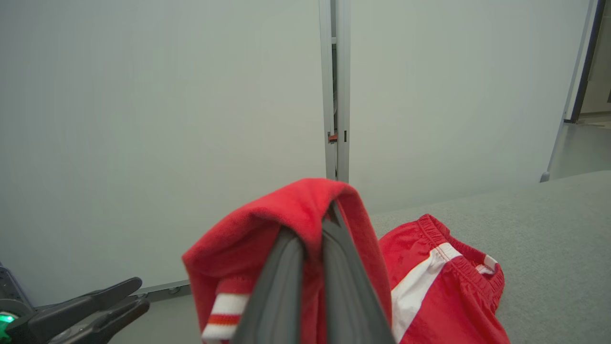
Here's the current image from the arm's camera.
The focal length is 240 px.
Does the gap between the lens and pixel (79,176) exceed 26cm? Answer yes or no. yes
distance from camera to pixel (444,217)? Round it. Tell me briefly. Pixel (444,217) lies at roughly 46cm from the camera.
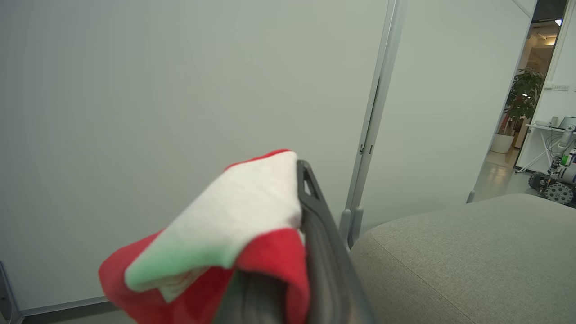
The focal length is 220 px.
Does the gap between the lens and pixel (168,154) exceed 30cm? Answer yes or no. yes
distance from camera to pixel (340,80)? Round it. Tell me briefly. Pixel (340,80) lies at roughly 68cm from the camera.
